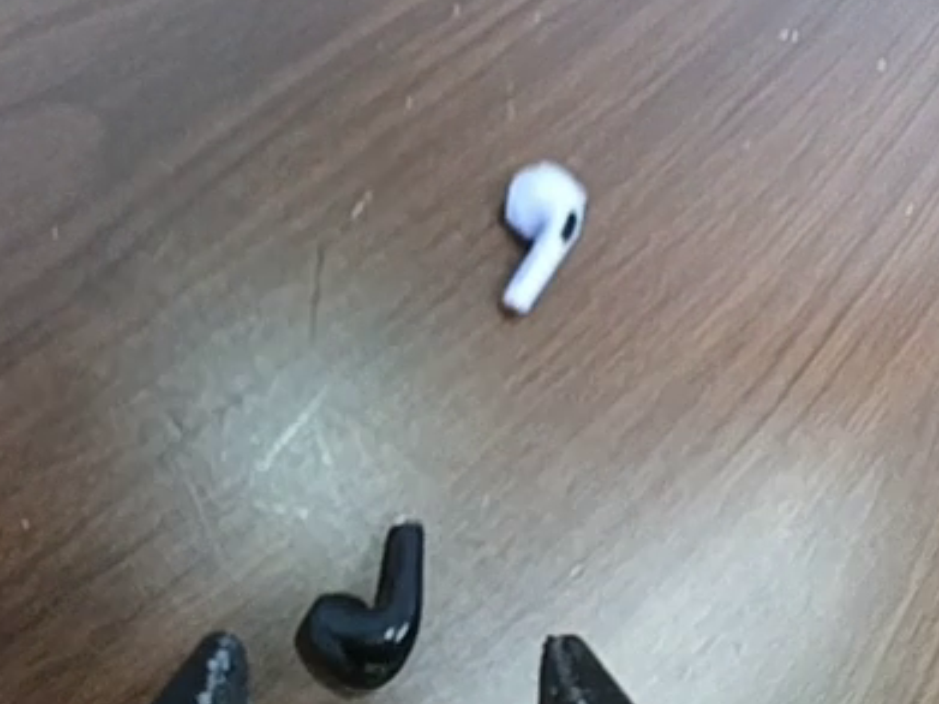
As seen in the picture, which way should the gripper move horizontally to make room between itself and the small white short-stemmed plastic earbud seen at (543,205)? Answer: left
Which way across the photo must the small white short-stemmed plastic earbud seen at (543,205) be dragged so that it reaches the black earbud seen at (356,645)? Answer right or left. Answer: left
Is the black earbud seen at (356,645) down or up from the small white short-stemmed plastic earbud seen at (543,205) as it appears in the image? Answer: down
